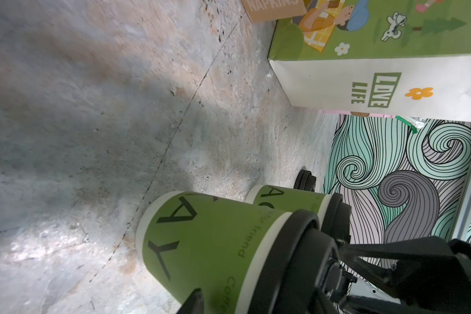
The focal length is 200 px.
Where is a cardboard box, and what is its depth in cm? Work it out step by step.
Pixel: (265, 9)
Edge pixels: (245, 10), (306, 10)
Apparent size = 306 - 245 = 61 px
Real size ≈ 5.6 cm
Depth = focal length · real size / apparent size = 200 · 5.6 / 61 = 18.4 cm
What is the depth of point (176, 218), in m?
0.125
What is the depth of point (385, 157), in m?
0.709
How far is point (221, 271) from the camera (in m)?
0.092
